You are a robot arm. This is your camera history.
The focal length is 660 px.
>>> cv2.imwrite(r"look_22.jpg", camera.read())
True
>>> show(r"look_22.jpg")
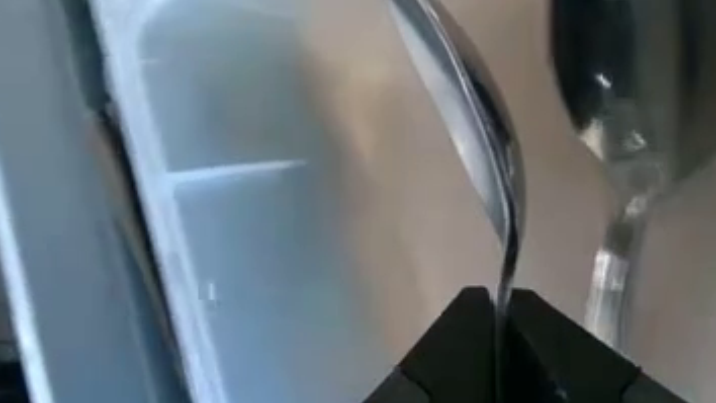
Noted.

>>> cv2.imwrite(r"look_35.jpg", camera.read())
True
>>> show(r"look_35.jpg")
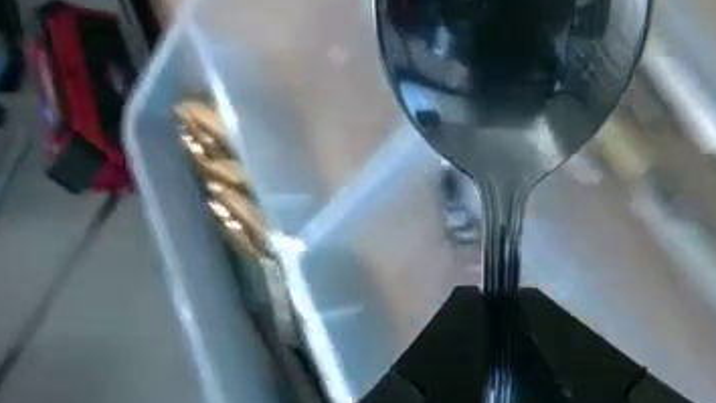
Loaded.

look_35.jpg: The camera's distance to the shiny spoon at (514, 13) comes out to 9.7cm.
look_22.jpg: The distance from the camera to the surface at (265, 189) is 16.3cm.
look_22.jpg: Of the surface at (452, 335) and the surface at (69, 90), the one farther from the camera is the surface at (69, 90).
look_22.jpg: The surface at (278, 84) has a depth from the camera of 17.4cm.
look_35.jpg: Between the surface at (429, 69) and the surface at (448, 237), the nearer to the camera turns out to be the surface at (429, 69).
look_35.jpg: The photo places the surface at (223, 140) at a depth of 44.1cm.
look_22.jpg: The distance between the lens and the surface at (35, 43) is 25.0cm.
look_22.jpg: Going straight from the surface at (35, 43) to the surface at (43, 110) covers 2.5cm.
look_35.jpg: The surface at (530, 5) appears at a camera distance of 9.6cm.
